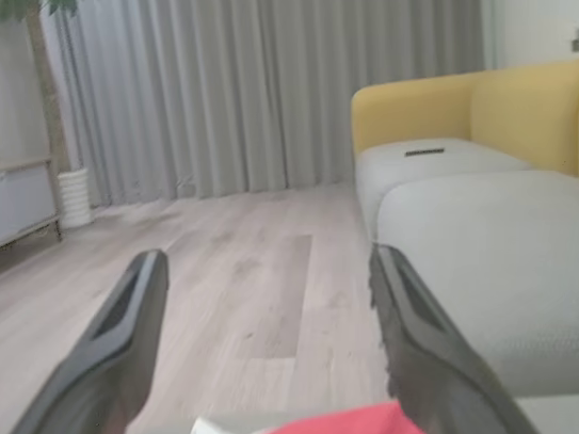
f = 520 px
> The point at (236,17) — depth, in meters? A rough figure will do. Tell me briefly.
Around 3.7 metres.
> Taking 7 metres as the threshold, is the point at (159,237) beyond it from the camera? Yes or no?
no
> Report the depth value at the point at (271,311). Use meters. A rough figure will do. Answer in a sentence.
The point at (271,311) sits about 1.7 metres away.
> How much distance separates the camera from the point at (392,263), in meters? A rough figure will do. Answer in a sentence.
I'd estimate 0.1 metres.
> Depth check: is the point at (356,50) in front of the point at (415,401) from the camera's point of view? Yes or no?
no
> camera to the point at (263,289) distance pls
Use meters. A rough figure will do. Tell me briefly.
Depth: 1.9 metres.
